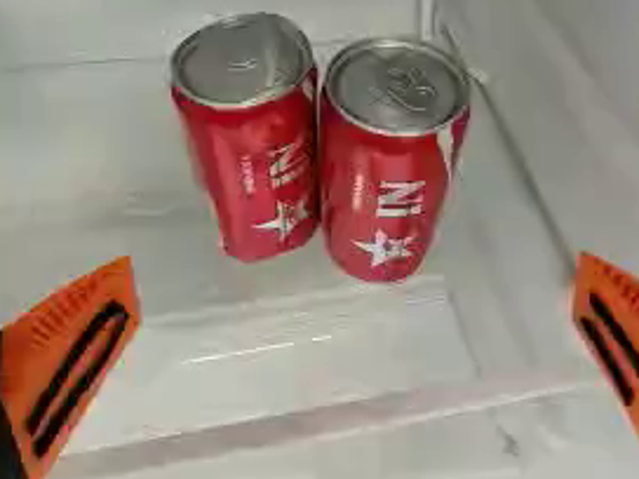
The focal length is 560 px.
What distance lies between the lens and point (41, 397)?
0.464ft

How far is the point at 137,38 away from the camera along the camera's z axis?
36.7 centimetres

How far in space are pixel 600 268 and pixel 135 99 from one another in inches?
12.81

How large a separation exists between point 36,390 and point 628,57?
0.216 meters

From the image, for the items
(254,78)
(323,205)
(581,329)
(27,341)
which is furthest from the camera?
(323,205)

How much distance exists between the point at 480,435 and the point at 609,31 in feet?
0.930

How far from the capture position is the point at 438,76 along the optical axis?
0.205 meters

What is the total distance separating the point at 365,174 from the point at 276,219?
0.171 feet

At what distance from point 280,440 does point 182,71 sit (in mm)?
141

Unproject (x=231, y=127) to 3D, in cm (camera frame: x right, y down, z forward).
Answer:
(-3.2, -4.1, 20.3)

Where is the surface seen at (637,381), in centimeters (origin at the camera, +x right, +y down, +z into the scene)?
(8.0, 3.5, 14.4)

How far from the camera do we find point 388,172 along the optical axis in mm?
205

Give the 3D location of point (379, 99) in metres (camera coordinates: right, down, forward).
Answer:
(0.022, -0.051, 0.200)

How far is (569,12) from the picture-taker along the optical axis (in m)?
0.228

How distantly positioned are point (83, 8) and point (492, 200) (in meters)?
0.281

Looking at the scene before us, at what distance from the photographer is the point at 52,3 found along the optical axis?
0.338 metres

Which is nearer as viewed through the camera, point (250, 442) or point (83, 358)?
point (83, 358)

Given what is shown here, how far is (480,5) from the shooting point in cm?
31.4

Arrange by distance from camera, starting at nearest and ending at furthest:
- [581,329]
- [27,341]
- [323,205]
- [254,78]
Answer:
1. [27,341]
2. [581,329]
3. [254,78]
4. [323,205]

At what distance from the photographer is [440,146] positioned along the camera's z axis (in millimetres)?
200

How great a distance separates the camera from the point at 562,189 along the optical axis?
26.5 centimetres

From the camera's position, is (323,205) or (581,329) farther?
(323,205)
